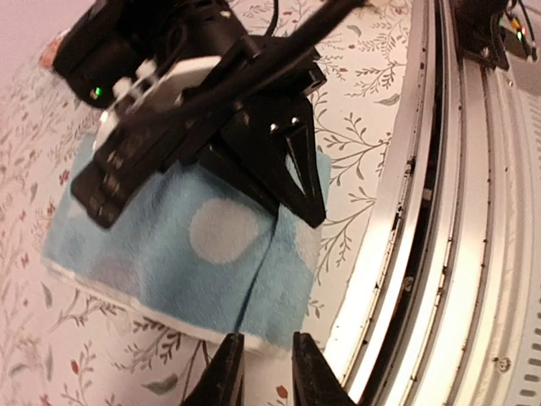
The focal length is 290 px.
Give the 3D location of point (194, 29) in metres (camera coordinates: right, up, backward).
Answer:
(-0.043, 0.099, -0.145)

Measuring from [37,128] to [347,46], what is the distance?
393 millimetres

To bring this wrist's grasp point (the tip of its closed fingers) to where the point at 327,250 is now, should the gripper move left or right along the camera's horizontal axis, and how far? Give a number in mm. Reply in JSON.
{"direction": "right", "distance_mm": 38}

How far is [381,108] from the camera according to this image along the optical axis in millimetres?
225

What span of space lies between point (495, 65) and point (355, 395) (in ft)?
1.139

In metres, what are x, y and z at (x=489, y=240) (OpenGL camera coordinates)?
(0.159, -0.030, -0.163)

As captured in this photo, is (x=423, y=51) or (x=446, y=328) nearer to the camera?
(x=446, y=328)

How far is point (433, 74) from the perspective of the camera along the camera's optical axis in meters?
0.239

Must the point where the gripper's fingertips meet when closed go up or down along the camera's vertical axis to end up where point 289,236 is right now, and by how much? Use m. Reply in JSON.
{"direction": "up", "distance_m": 0.030}

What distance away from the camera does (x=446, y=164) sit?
7.62 inches

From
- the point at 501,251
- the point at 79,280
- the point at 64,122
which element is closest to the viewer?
the point at 501,251

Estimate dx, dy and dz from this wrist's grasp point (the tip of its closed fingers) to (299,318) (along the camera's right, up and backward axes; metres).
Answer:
(0.018, -0.019, -0.067)

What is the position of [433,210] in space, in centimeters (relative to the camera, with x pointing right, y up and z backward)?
(12.0, -0.8, -18.5)

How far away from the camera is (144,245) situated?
0.188 metres

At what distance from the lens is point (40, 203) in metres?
0.230

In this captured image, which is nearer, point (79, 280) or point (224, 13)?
point (224, 13)

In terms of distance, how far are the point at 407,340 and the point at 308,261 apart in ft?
0.265

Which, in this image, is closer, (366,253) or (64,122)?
(366,253)

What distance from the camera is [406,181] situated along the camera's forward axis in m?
0.195

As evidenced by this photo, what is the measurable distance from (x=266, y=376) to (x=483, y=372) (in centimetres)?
14.1

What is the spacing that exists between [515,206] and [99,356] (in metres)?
0.332

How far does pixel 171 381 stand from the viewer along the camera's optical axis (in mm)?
152

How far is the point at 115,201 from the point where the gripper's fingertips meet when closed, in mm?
76

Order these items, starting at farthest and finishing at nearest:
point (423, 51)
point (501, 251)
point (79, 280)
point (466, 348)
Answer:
1. point (423, 51)
2. point (79, 280)
3. point (501, 251)
4. point (466, 348)

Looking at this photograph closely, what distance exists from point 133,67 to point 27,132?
0.875ft

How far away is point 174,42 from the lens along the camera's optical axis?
0.499 ft

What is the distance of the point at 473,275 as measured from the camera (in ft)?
0.510
